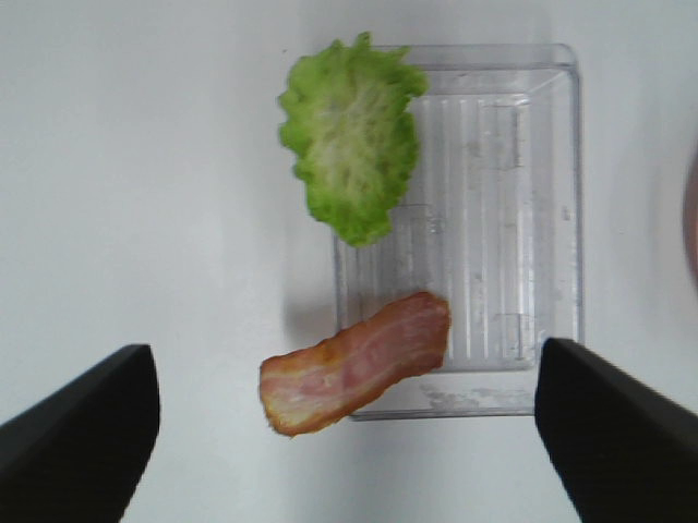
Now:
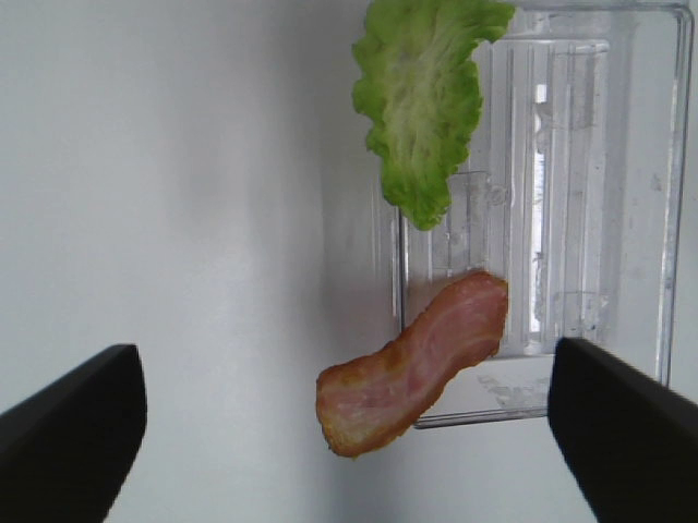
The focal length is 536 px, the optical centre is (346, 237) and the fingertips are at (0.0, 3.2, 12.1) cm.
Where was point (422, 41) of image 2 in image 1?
[348, 95]
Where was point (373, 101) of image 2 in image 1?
[299, 139]
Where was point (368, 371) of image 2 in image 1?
[304, 362]
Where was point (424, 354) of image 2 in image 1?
[362, 357]
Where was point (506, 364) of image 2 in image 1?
[447, 376]
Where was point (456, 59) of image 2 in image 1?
[392, 110]
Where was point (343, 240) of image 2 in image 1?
[300, 259]
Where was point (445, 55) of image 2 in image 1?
[376, 106]
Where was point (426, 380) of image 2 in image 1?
[365, 379]
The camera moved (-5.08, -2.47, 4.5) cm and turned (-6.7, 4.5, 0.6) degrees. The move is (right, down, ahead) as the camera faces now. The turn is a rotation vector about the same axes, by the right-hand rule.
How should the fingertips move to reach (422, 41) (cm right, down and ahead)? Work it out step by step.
Same point in image 1: (348, 95)
Lens distortion: small
Without the rotation = (348, 95) rotated by (6.7, -4.5, -0.6) degrees = (303, 25)
Parallax in x = 303 - 422 = -119 px
Pixels from centre = 303 - 346 = -43 px
Depth = (focal length * move right - pixels from centre * move ahead) / parallax = (536 * (-5.08) - (-43) * 4.5) / (-119) = (-2722.88 - (-193.5)) / (-119) = -2529.38 / (-119) = 21.3 cm
Right of the camera = (x - centre x) * depth / focal length = (422 - 346) * 21.3 / 536 = 3.0 cm
Down from the camera = (y - centre y) * depth / focal length = (41 - 237) * 21.3 / 536 = -7.8 cm
Offset = (right, down, depth) - fingertips = (3.0, -7.8, 21.3) - (0.0, 3.2, 12.1) = (3.0, -11.0, 9.2) cm
Would closing now pinch that exact spot? no
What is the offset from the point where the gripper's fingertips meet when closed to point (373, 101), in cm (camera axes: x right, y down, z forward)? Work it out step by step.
Same point in image 1: (299, 139)
Lens distortion: small
Without the rotation = (299, 139) rotated by (6.7, -4.5, -0.6) degrees = (253, 72)
Parallax in x = 253 - 373 = -120 px
Pixels from centre = 253 - 346 = -93 px
Depth = (focal length * move right - pixels from centre * move ahead) / parallax = (536 * (-5.08) - (-93) * 4.5) / (-120) = (-2722.88 - (-418.5)) / (-120) = -2304.38 / (-120) = 19.2 cm
Right of the camera = (x - centre x) * depth / focal length = (373 - 346) * 19.2 / 536 = 1.0 cm
Down from the camera = (y - centre y) * depth / focal length = (101 - 237) * 19.2 / 536 = -4.9 cm
Offset = (right, down, depth) - fingertips = (1.0, -4.9, 19.2) - (0.0, 3.2, 12.1) = (1.0, -8.1, 7.1) cm
Would closing now pinch that exact spot? no
